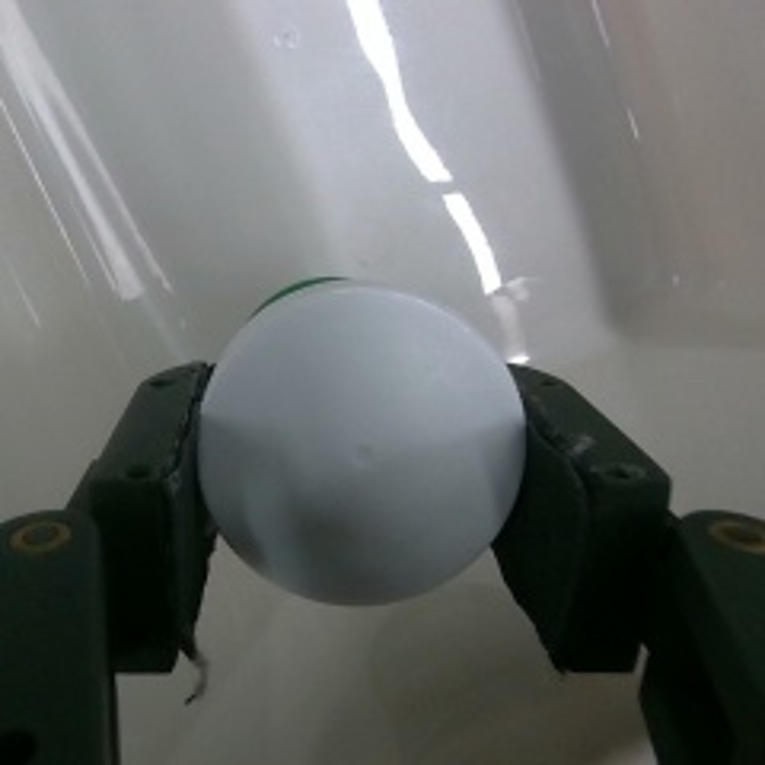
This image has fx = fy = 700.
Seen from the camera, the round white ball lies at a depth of 8 cm.
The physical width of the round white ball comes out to 4 cm.
